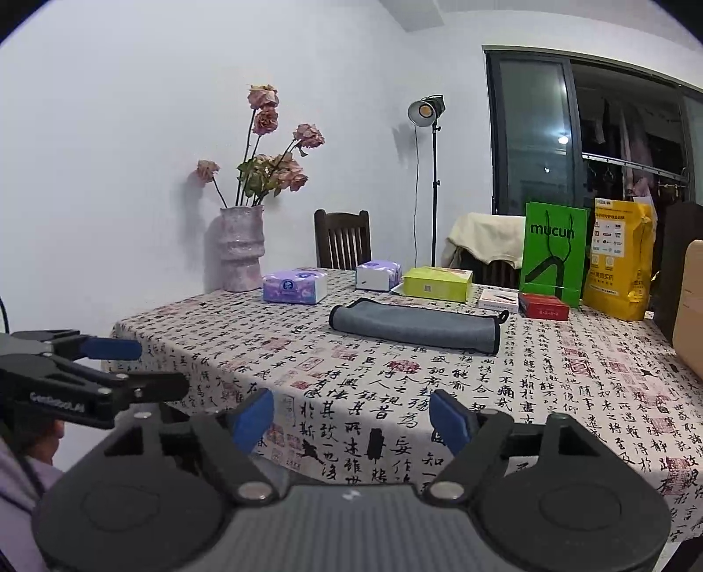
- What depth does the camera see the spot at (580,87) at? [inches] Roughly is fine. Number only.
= 85
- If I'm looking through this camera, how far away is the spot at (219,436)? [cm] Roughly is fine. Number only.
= 8
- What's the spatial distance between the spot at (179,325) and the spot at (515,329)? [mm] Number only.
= 686
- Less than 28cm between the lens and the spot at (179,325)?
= No
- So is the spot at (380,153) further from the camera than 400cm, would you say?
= No
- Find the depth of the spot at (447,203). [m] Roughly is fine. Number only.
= 2.08
